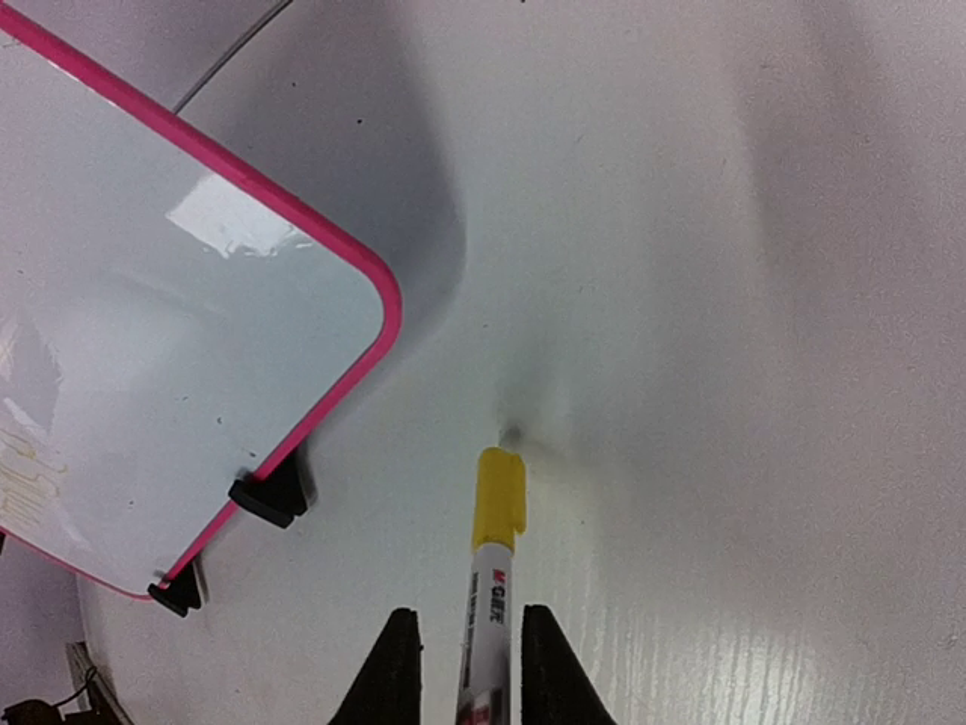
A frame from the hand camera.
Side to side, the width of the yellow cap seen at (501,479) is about 13 millimeters.
